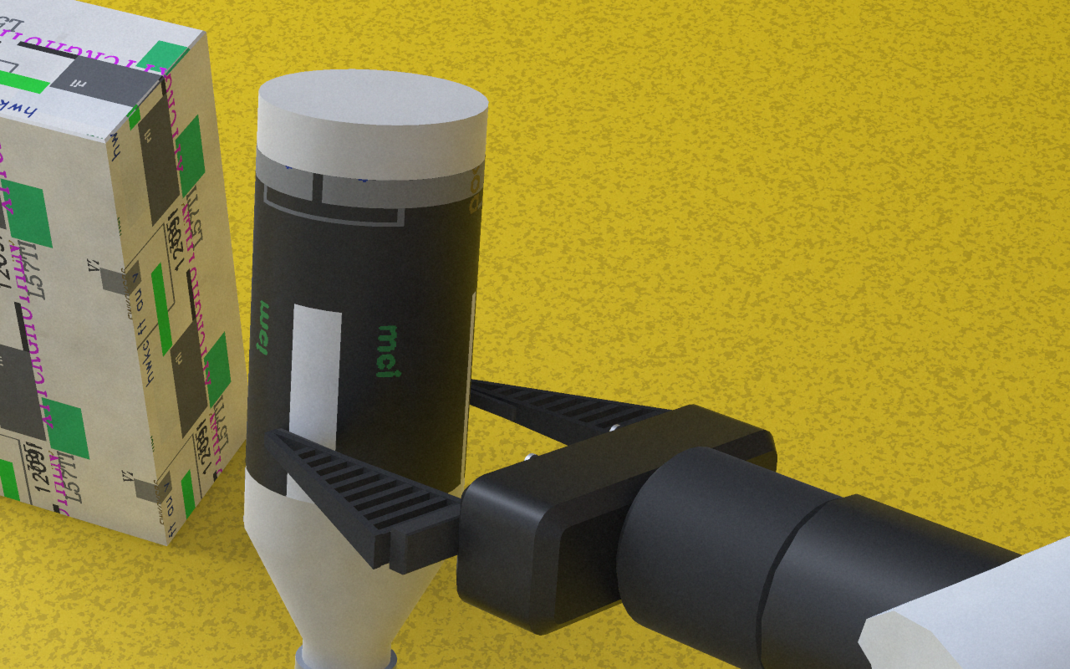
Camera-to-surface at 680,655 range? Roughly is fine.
849 millimetres.
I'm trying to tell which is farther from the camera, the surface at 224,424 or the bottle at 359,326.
It would be the surface at 224,424.
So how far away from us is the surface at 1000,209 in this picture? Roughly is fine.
Approximately 1022 millimetres.
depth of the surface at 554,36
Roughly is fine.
Maybe 1117 millimetres.
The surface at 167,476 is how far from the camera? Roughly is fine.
I'd estimate 875 millimetres.
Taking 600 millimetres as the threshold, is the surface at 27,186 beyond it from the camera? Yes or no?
yes
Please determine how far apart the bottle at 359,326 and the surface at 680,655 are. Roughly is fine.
The distance is about 203 millimetres.
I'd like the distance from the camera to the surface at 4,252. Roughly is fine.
The surface at 4,252 sits about 827 millimetres away.
